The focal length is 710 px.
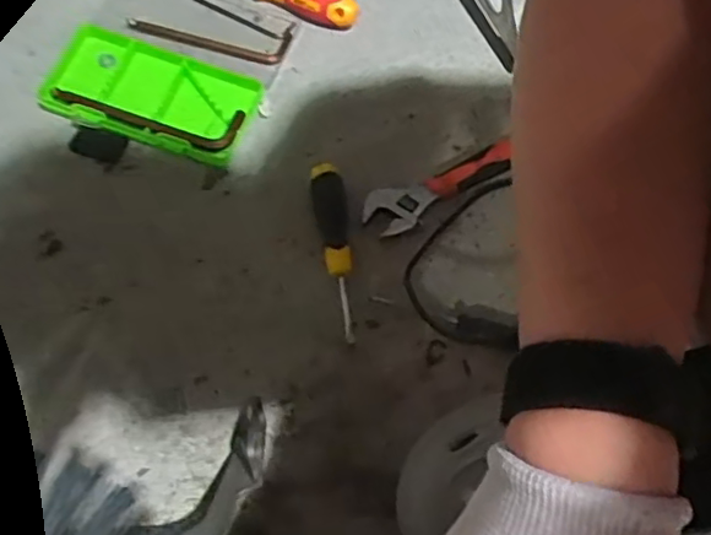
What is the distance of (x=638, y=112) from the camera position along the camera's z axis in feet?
0.794

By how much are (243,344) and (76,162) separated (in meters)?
0.231

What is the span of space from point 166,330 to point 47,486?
0.139 meters

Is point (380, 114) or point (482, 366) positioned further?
point (380, 114)

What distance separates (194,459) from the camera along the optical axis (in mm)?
530

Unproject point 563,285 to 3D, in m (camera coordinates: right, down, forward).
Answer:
(0.065, 0.006, 0.223)

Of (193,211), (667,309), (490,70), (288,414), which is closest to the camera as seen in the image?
(667,309)

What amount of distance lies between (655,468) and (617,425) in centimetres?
1.6

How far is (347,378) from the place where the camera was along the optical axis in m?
0.564

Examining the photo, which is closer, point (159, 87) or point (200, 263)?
point (200, 263)

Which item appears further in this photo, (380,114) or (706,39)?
(380,114)

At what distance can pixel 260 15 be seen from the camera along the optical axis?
71.9 centimetres

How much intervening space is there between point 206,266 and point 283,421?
147 millimetres

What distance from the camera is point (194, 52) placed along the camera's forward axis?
68.2 cm

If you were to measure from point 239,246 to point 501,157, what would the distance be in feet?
0.830

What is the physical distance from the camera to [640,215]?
233mm

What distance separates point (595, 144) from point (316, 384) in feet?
1.183

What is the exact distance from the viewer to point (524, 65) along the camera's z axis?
0.911 feet

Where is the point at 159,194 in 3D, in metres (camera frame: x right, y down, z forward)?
(-0.170, -0.063, 0.618)

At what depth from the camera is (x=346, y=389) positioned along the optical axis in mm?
560

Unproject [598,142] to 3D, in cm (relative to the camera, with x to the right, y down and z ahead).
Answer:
(8.3, -4.3, 24.3)

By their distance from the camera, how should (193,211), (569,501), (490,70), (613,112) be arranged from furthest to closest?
(490,70), (193,211), (613,112), (569,501)

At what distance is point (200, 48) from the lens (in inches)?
26.93
